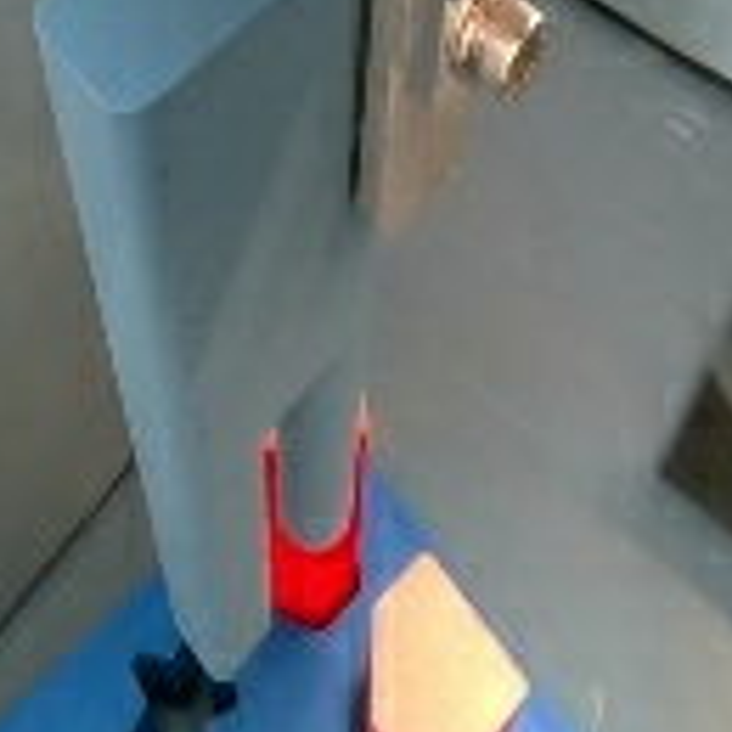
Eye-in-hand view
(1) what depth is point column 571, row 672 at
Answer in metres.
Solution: 0.427 m.
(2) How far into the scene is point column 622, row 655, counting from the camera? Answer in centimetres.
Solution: 43.2 cm.
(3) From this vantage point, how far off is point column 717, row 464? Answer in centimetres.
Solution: 44.3 cm.
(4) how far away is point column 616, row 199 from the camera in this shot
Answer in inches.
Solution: 21.9 in.
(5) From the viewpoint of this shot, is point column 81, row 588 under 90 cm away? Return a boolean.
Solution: True
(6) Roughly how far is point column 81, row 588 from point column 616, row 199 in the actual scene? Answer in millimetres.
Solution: 357 mm.
